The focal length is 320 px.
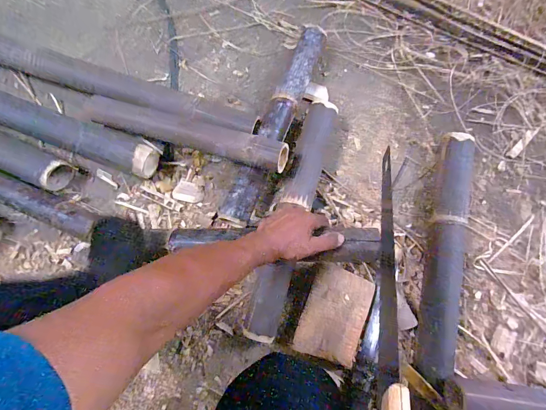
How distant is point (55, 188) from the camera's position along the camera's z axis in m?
0.656

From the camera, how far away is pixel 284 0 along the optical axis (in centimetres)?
80.5

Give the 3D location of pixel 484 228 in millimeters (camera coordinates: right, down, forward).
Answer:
(456, 52, 666)

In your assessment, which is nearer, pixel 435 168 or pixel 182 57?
pixel 435 168

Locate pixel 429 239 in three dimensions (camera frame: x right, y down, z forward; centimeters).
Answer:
(31.5, 7.0, 62.5)

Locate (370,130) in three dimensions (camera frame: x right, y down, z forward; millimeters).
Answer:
(223, -170, 717)

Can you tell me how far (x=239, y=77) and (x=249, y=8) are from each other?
0.642 feet

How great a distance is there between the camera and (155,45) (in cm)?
76.9

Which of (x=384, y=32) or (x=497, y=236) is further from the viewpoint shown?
(x=384, y=32)

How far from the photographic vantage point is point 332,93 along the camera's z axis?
73.1 centimetres

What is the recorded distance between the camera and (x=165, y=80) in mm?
735

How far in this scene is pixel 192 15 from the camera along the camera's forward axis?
792mm

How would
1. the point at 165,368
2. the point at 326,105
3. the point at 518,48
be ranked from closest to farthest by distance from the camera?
the point at 165,368, the point at 326,105, the point at 518,48

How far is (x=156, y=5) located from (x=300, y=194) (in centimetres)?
61.3

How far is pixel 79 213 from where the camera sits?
67.2 centimetres

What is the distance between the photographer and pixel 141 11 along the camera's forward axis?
0.789m

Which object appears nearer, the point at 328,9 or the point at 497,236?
the point at 497,236

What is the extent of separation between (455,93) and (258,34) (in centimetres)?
48.8

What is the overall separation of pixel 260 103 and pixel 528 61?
62.7 cm

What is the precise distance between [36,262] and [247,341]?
1.494ft

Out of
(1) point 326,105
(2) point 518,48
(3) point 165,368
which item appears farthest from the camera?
(2) point 518,48

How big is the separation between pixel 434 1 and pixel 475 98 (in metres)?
0.279

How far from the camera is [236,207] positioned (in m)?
0.609
